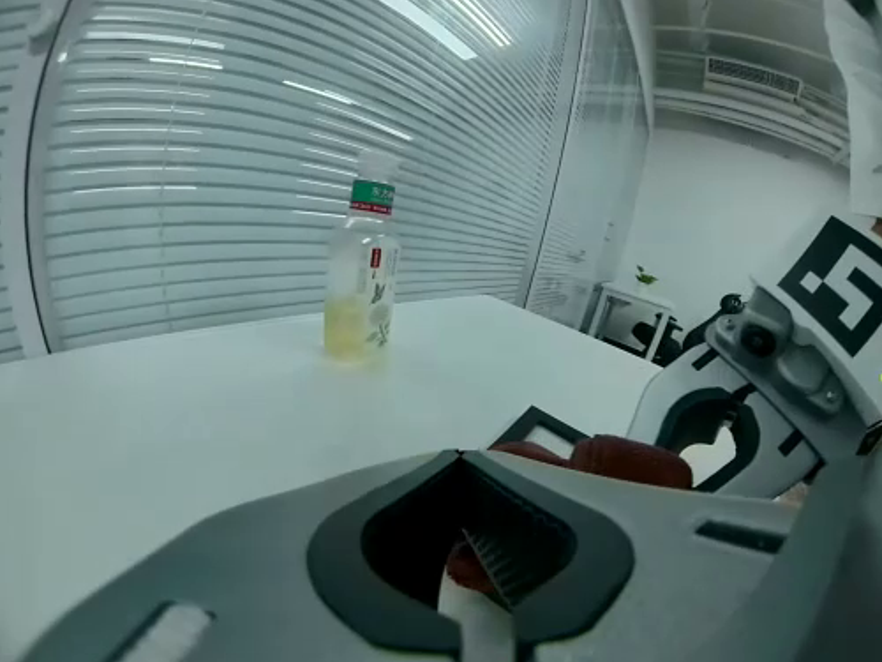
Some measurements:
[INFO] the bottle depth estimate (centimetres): 22
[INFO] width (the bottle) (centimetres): 6
